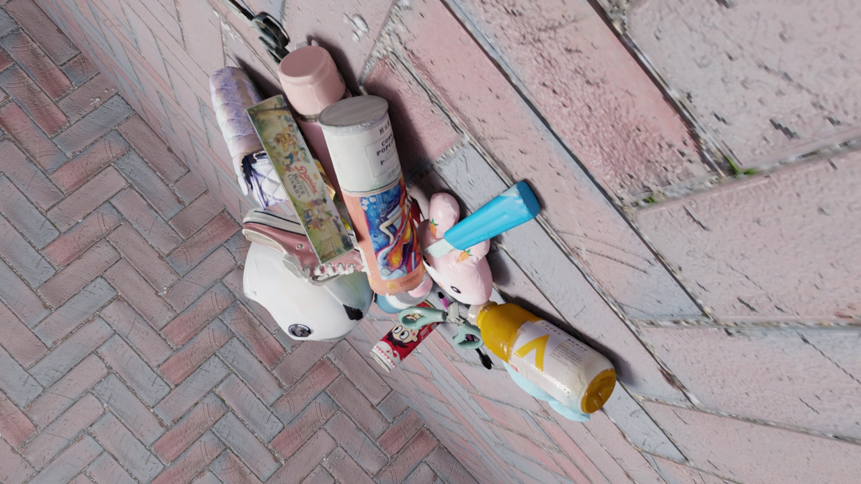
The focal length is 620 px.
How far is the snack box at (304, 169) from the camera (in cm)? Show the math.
Edges: (263, 100), (339, 256)
Physical size parallel to the image plane ≈ 20.4 cm
Apparent size = √((339 - 263)² + (256 - 100)²) = 174 px
Distance = focal length · physical size / apparent size = 620 · 20.4 / 174 = 72.7 cm
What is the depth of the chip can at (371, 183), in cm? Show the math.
Edges: (346, 98), (408, 291)
Physical size parallel to the image plane ≈ 21.9 cm
Apparent size = √((408 - 346)² + (291 - 98)²) = 203 px
Distance = focal length · physical size / apparent size = 620 · 21.9 / 203 = 66.9 cm
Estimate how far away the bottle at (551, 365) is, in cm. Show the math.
Edges: (472, 306), (609, 397)
Physical size parallel to the image plane ≈ 18.7 cm
Apparent size = √((609 - 472)² + (397 - 306)²) = 164 px
Distance = focal length · physical size / apparent size = 620 · 18.7 / 164 = 70.7 cm
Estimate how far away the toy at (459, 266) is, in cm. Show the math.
Edges: (426, 213), (491, 294)
Physical size parallel to the image plane ≈ 11.9 cm
Apparent size = √((491 - 426)² + (294 - 213)²) = 104 px
Distance = focal length · physical size / apparent size = 620 · 11.9 / 104 = 70.9 cm
